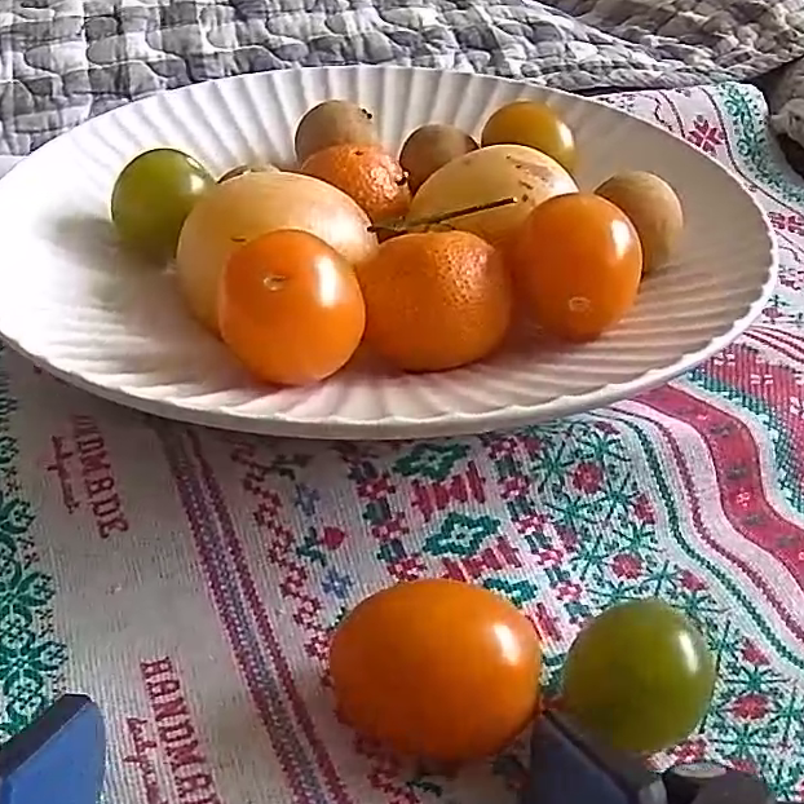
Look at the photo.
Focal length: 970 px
<question>The green tomato @ (641, 665) stays put; if you carried the white ribbed plate @ (53, 279) there, would you move it right or left across the image?
(1) left
(2) right</question>
<answer>(2) right</answer>
<question>From the camera's view, compared with the orange tomato @ (290, 314), is the white ribbed plate @ (53, 279) right or left?
(1) left
(2) right</question>
<answer>(1) left</answer>
<question>Is the green tomato @ (641, 665) closer to the camera or farther from it than the white ribbed plate @ (53, 279)?
(1) farther
(2) closer</question>
<answer>(2) closer</answer>
<question>Would the orange tomato @ (290, 314) turn out too wide for fingers spreading to 2 cm?
(1) No
(2) Yes</question>
<answer>(2) Yes</answer>
